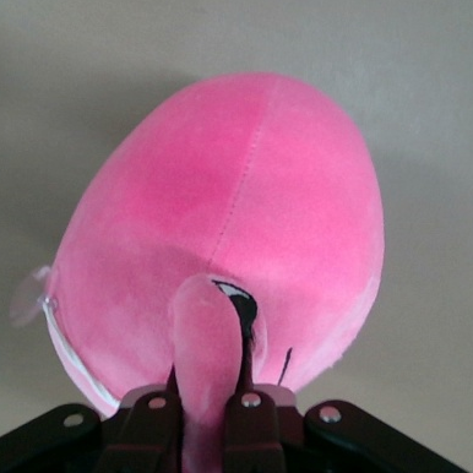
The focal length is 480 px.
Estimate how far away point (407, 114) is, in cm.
38.2
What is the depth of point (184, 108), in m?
0.197
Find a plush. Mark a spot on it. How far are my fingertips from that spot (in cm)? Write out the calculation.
Where the fingertips would meet: at (215, 363), depth ≈ 16.4 cm
Plush: at (242, 191), depth ≈ 16.5 cm
Ahead = object depth - fingertip depth = 16.5 - 16.4 = 0.1 cm
Right of the fingertips ≈ 0.9 cm
Down from the fingertips ≈ -5.9 cm
Total distance = sqrt(ahead^2 + right^2 + down^2) = sqrt(0.1^2 + 0.9^2 + (-5.9)^2) = 6.0 cm
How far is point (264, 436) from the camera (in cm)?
9.8
